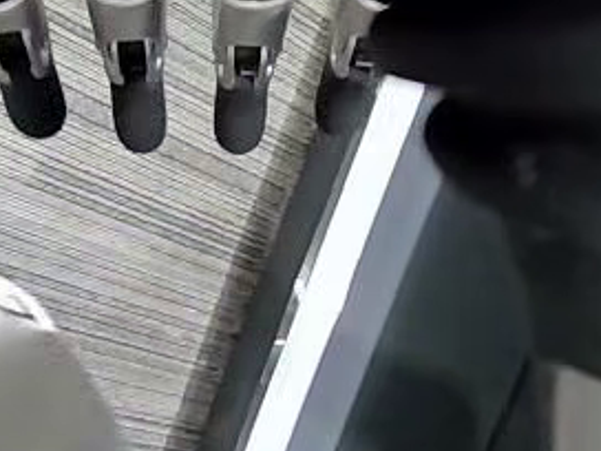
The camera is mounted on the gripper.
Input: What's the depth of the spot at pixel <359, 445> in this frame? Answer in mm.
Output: 688mm
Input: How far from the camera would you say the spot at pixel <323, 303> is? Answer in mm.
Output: 639mm
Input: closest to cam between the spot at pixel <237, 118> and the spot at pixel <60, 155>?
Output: the spot at pixel <237, 118>
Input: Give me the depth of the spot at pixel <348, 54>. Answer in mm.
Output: 138mm
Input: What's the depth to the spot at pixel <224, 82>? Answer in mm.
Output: 168mm
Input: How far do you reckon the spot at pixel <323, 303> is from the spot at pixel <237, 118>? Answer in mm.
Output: 474mm
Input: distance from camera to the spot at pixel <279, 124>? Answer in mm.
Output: 769mm
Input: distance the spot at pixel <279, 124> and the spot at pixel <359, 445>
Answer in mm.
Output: 349mm
